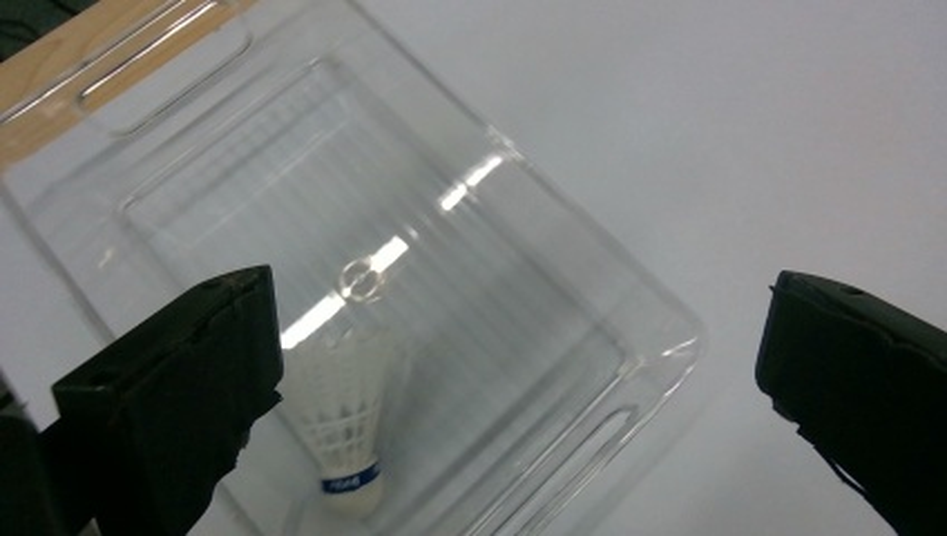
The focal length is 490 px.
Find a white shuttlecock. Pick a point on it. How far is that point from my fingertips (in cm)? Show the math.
Where the fingertips would meet: at (517, 277), depth ~ 11.2 cm
White shuttlecock: at (336, 374), depth ~ 24.1 cm
Forward = object depth - fingertip depth = 24.1 - 11.2 = 12.9 cm
Right of the fingertips ~ -7.8 cm
Down from the fingertips ~ 5.1 cm
Distance = sqrt(forward**2 + right**2 + down**2) = sqrt(12.9**2 + (-7.8)**2 + 5.1**2) = 15.9 cm
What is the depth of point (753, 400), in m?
0.236
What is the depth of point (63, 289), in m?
0.255
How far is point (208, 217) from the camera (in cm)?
26.4
